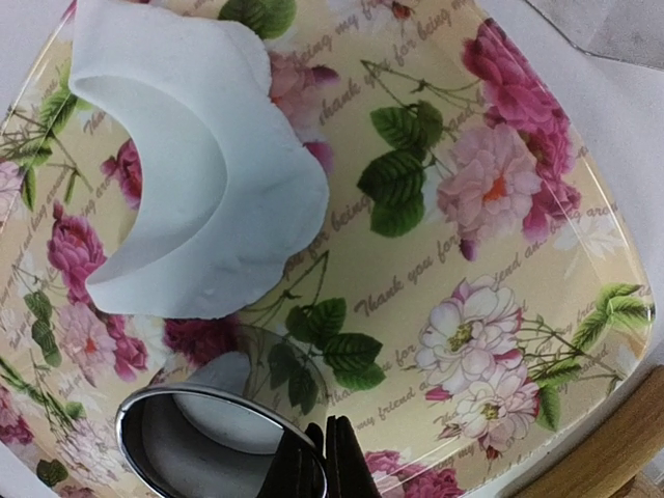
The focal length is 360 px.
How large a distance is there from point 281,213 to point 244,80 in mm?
34

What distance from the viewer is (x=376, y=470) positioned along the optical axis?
0.12 m

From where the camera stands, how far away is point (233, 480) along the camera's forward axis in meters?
0.10

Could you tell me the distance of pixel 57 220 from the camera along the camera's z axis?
102 millimetres

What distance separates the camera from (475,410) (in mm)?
111

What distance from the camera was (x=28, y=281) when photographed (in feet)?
0.36

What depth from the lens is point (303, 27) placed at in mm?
83

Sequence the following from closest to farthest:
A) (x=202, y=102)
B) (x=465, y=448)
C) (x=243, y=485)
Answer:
(x=202, y=102) → (x=243, y=485) → (x=465, y=448)

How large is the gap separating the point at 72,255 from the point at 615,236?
17.7 cm

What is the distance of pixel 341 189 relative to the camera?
9.3 cm

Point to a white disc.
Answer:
(212, 399)

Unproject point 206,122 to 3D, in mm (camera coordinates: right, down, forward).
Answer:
(-28, -30, 77)

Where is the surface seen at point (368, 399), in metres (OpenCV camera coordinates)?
(0.015, 0.050, 0.111)

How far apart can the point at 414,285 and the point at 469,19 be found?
73mm

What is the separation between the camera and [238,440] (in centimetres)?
10.6

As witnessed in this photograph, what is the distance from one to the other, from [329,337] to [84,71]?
0.329 ft

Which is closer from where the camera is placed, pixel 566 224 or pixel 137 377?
pixel 566 224

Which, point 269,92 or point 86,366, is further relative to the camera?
point 86,366

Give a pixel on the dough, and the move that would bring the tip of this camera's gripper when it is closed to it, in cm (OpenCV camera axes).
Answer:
(265, 177), offset (-1.7, -6.8, -1.0)
